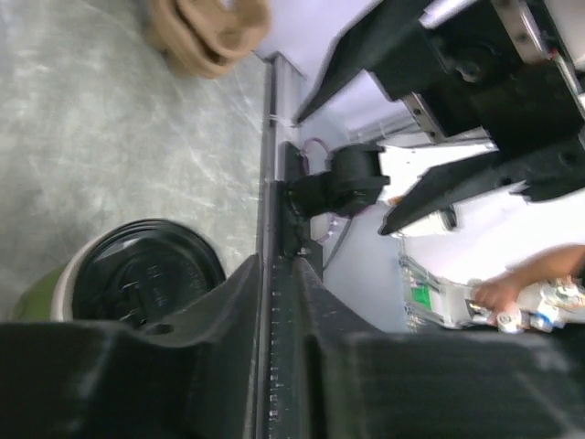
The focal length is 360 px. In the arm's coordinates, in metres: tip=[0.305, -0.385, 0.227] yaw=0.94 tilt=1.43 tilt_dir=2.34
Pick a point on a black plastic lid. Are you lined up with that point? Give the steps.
Black plastic lid: pixel (151, 267)
Spot straight below the gripper: (147, 300)
Offset right in the picture ~ -0.003 m
Offset up in the picture ~ 0.019 m
Picture right, in the arm's axes = (cos(yaw), sin(yaw)) = (cos(0.94), sin(0.94)) = (0.590, 0.808)
Picture up, in the arm's axes = (-sin(yaw), cos(yaw)) = (-0.808, 0.590)
Move = offset right * picture right + offset up * picture up = -0.003 * (0.590, 0.808) + 0.019 * (-0.808, 0.590) = (-0.017, 0.009) m
Goal = tip + move = (0.305, -0.385) + (-0.017, 0.009) = (0.288, -0.376) m
Distance to move = sqrt((-0.017)**2 + 0.009**2) = 0.019 m
Lined up (within 0.02 m)? 0.019 < 0.02, so yes
